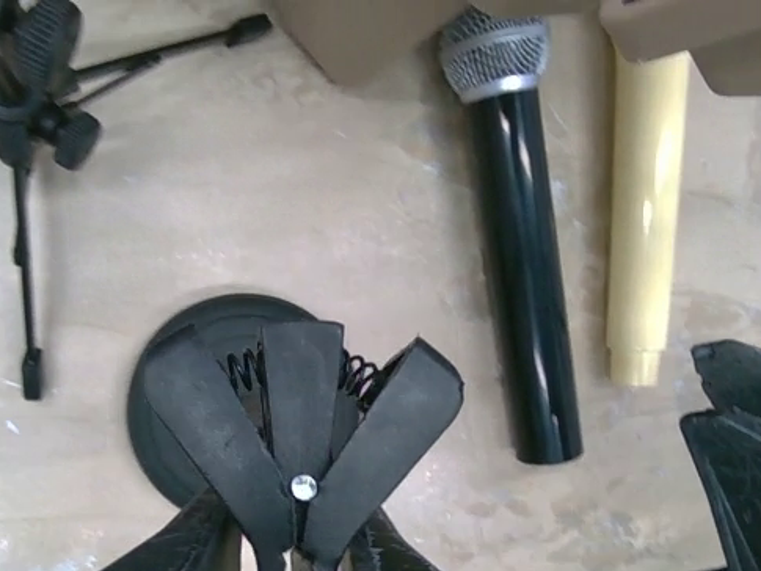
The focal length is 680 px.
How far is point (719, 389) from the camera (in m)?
0.21
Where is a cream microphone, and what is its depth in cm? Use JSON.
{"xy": [650, 82], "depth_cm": 34.0}
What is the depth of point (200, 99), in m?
0.31
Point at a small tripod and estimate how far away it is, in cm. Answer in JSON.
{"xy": [8, 50], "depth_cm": 16.1}
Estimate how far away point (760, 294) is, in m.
0.41
